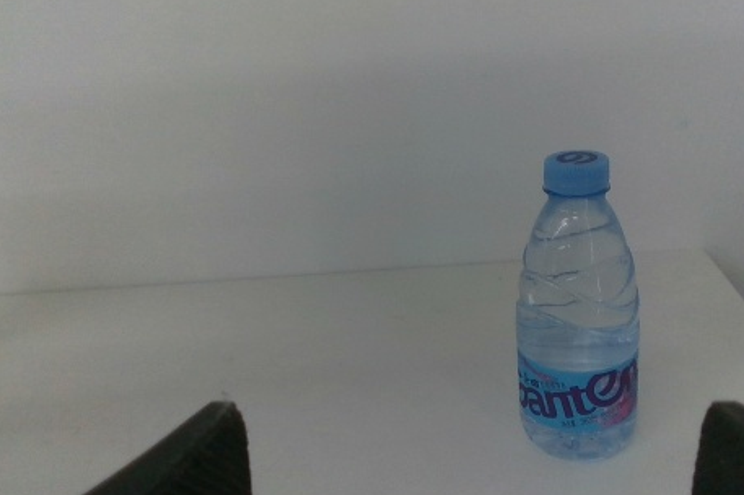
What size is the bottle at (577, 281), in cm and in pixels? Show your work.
True span ≈ 16.7 cm
Edge pixels: (577, 152), (577, 458)
Span in pixels = 458 - 152 = 306 px
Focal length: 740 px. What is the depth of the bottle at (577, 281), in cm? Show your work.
Depth = focal length * true span / span in pixels = 740 * 16.7 / 306 = 40.4 cm
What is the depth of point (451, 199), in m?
0.641
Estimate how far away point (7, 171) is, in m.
0.636
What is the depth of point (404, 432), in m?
0.445
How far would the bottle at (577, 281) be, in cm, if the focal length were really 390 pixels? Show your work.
Depth = focal length * true span / span in pixels = 390 * 16.7 / 306 = 21.3 cm
